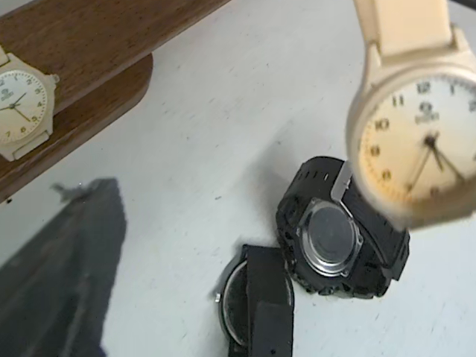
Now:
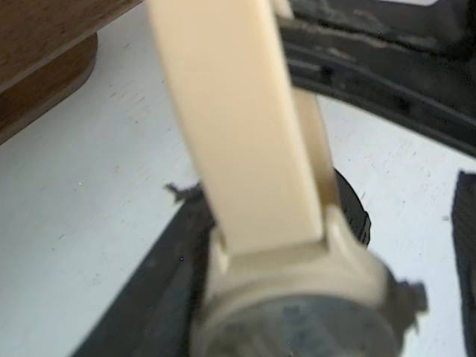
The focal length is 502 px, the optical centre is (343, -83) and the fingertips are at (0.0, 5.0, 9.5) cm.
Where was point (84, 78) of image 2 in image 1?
[140, 96]
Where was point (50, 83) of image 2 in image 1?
[112, 98]
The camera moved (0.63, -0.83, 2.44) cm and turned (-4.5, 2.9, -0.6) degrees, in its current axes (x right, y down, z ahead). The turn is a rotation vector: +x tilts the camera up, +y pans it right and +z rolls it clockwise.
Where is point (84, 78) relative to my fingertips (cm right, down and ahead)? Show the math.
In image 1: (140, 96)
Lens distortion: small
Without the rotation = (140, 96) rotated by (4.5, -2.9, 0.6) degrees = (114, 54)
Parallax in x = 114 - 84 = 30 px
Pixels from centre = 114 - 343 = -229 px
Depth = (focal length · move right - pixels from centre · move ahead) / parallax = (502 · 0.63 - (-229) · 2.44) / 30 = (316.26 - (-558.76)) / 30 = 875.02 / 30 = 29.2 cm
Right of the camera ≈ -15.1 cm
Down from the camera ≈ 8.8 cm
Offset = (right, down, depth) - fingertips = (-15.1, 8.8, 29.2) - (0.0, 5.0, 9.5) = (-15.1, 3.8, 19.7) cm
Between the fingers? no
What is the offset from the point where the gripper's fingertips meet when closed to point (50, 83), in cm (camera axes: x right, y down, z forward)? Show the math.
In image 1: (112, 98)
Lens distortion: small
Without the rotation = (112, 98) rotated by (4.5, -2.9, 0.6) degrees = (85, 56)
Parallax in x = 85 - 50 = 35 px
Pixels from centre = 85 - 343 = -258 px
Depth = (focal length · move right - pixels from centre · move ahead) / parallax = (502 · 0.63 - (-258) · 2.44) / 35 = (316.26 - (-629.52)) / 35 = 945.78 / 35 = 27.0 cm
Right of the camera ≈ -15.8 cm
Down from the camera ≈ 8.4 cm
Offset = (right, down, depth) - fingertips = (-15.8, 8.4, 27.0) - (0.0, 5.0, 9.5) = (-15.8, 3.4, 17.5) cm
Between the fingers? no
